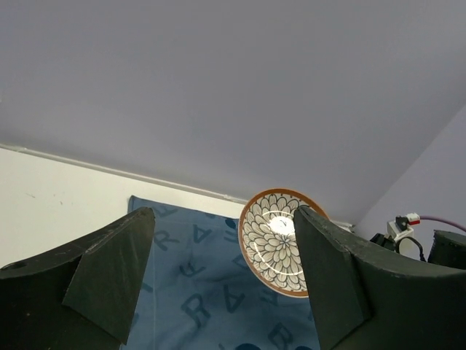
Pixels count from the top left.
Laterally, the cloth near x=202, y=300 lies away from the gripper tips by 5.5 cm to the left.
To center on the plate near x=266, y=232, the arm must translate right.
Depth-wise, along the approach, the plate lies in front of the fingers by 16.8 cm.
Only counting the approach direction, the cloth is forward of the fingertip plane by 7.8 cm.
